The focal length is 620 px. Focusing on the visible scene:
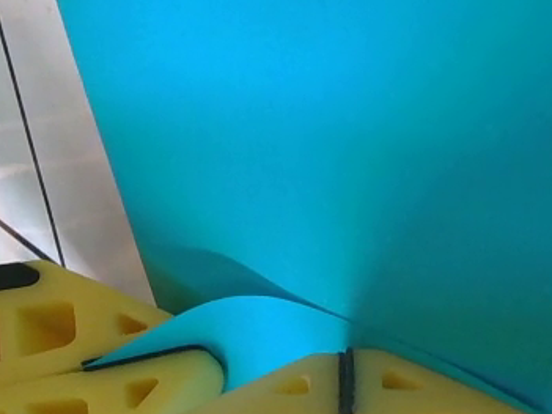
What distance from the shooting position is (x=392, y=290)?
0.277ft

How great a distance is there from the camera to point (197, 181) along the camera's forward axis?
11.7 cm

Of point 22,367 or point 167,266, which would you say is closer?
point 22,367

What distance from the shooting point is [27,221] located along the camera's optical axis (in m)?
0.22

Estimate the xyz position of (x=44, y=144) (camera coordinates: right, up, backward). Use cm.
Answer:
(-6.5, 1.8, -18.2)

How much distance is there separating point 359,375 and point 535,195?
3.4cm

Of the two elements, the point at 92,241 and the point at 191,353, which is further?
the point at 92,241

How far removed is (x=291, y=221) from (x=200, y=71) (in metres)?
0.03

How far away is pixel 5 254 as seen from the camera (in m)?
0.27

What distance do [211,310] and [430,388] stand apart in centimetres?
4.9

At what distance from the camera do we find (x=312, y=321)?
103 millimetres

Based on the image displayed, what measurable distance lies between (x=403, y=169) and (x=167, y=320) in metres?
0.07

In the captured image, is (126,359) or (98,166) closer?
(126,359)

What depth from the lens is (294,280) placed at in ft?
0.34

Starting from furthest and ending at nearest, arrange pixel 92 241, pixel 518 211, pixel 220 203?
pixel 92 241 → pixel 220 203 → pixel 518 211

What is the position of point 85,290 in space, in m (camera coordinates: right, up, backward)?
(-0.038, -0.016, -0.130)

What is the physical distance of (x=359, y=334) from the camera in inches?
3.71

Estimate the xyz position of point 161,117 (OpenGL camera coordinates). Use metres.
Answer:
(-0.022, 0.017, -0.119)

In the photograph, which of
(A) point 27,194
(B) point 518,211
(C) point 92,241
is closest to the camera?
(B) point 518,211

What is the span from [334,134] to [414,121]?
0.048 feet

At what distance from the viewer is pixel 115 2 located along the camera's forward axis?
117 millimetres

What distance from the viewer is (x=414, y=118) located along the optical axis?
0.07 metres
